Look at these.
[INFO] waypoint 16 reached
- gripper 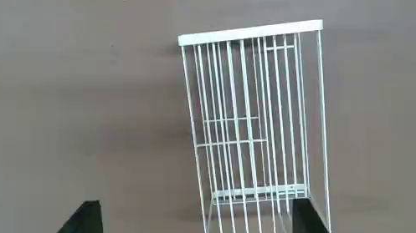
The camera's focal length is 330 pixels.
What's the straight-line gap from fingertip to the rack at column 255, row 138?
44.8 cm.
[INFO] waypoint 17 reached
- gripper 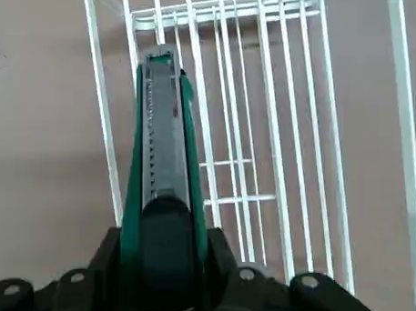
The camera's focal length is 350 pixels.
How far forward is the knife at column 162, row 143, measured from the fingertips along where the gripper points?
0.8 cm.
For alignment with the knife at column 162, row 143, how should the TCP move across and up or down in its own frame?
Left by 0.3 cm, up by 4.3 cm.
